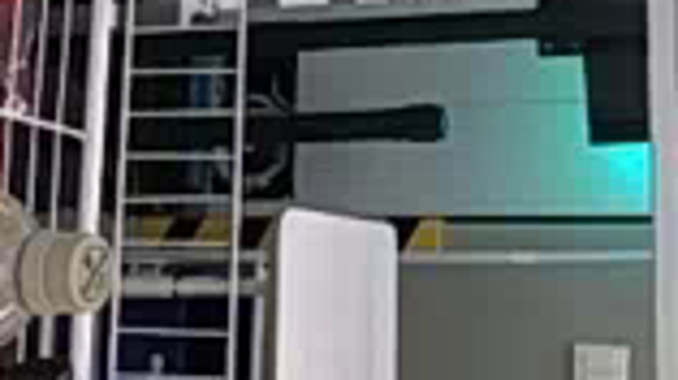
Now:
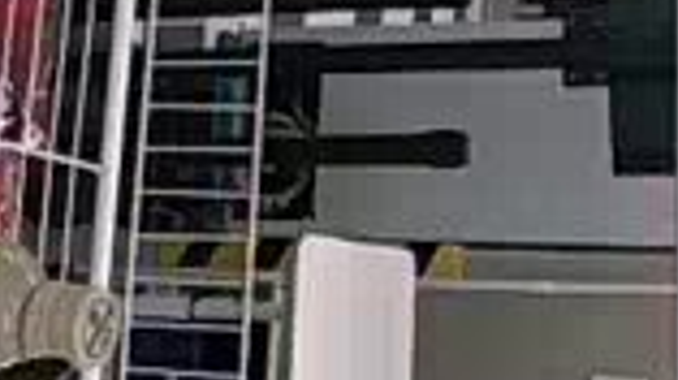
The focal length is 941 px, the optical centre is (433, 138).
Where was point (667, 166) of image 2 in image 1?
[641, 133]
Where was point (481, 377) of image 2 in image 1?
[465, 349]
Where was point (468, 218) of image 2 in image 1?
[448, 191]
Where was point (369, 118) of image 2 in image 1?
[346, 95]
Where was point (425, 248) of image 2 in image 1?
[406, 223]
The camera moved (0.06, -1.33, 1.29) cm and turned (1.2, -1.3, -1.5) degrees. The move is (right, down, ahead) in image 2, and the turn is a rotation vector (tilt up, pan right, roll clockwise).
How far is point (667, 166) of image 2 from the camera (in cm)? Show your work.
Same point in image 1: (641, 133)
Lens distortion: small
Without the rotation = (641, 133) rotated by (-1.2, 1.3, 1.5) degrees = (663, 158)
Disparity in y = 158 - 166 = -8 px, too small to triangulate
Depth ≈ 155.4 cm
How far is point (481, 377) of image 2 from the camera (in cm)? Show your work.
Same point in image 1: (465, 349)
Lens distortion: small
Without the rotation = (465, 349) rotated by (-1.2, 1.3, 1.5) degrees = (481, 371)
Disparity in y = 371 - 377 = -6 px, too small to triangulate
Depth ≈ 217.0 cm
